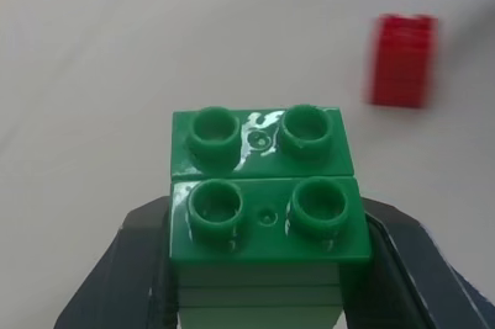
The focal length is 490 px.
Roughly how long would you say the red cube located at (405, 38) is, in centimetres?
Roughly 4.7cm at its longest.
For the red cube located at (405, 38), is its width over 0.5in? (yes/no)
Yes.
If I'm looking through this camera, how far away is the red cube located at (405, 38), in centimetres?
It's about 25.1cm away.
